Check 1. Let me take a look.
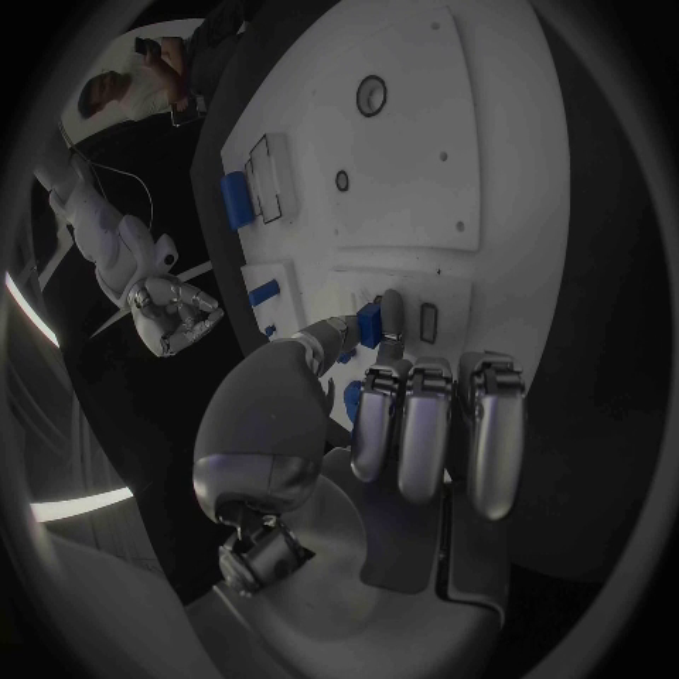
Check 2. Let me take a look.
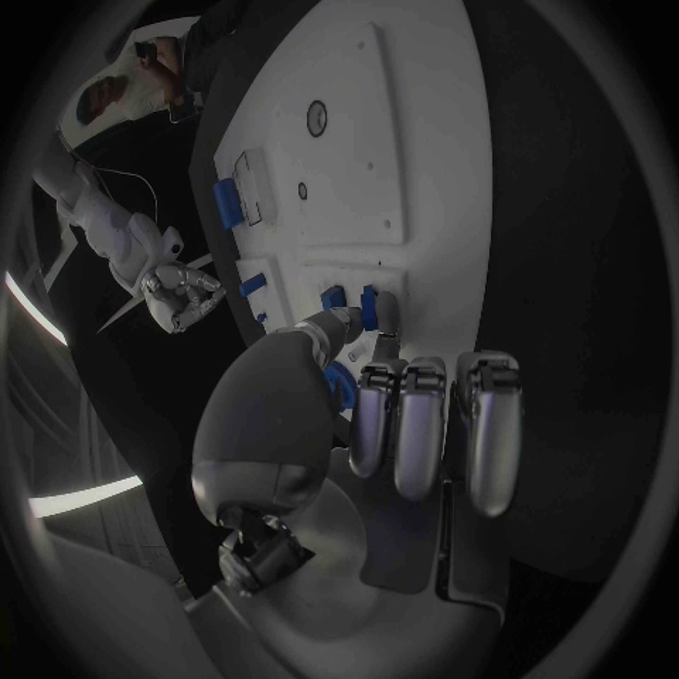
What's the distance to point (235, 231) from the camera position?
301 mm
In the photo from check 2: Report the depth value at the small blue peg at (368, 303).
137 mm
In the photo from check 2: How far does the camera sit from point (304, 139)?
115 mm
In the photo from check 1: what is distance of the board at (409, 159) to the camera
84 mm
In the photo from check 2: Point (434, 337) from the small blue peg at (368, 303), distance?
53 mm
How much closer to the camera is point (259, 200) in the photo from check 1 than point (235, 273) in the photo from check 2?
240 mm
